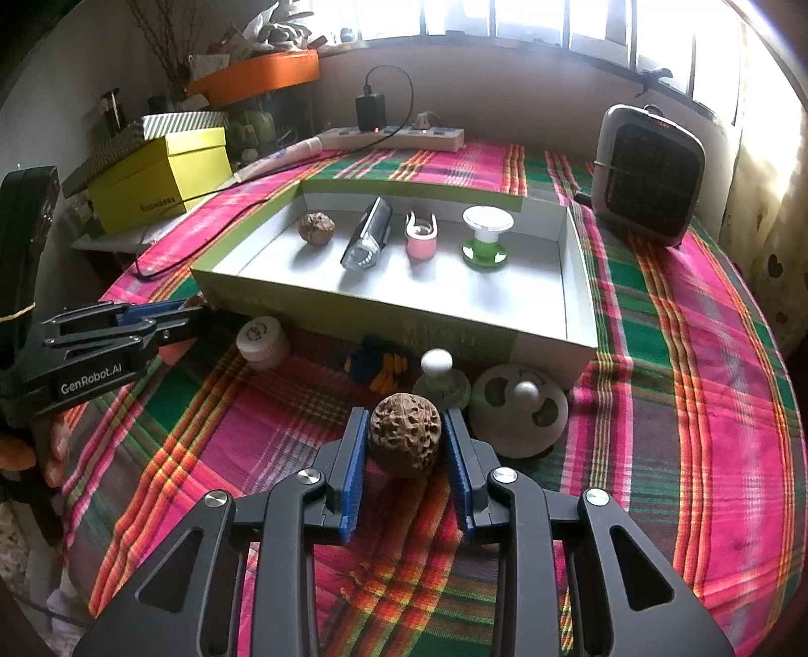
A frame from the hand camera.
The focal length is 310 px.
Q1. From the camera's view, is the claim 'the white round cap at x=263, y=341 is not right of the white disc' mistaken?
A1. No

Q2. If I exchange the positions of the white round cap at x=263, y=341 and the pink clip, which way does the white round cap at x=263, y=341 travel in this photo, left or right?
A2. Right

Q3. If both were the same real size, which would look smaller in the photo: the brown walnut or the green-and-white spool?
A3. The green-and-white spool

